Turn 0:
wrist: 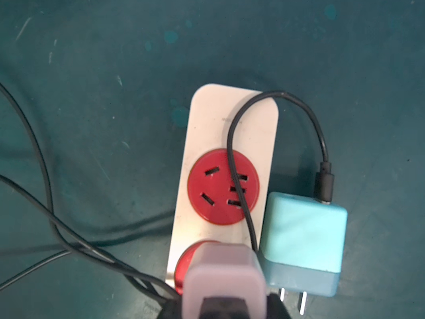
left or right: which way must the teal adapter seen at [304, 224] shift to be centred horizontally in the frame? left
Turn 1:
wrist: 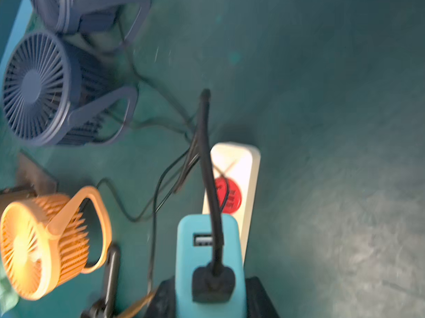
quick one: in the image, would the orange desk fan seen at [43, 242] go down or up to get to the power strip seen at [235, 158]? up
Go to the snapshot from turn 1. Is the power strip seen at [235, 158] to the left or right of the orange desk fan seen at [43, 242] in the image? right
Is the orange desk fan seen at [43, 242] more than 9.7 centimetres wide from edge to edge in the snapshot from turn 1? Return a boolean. True
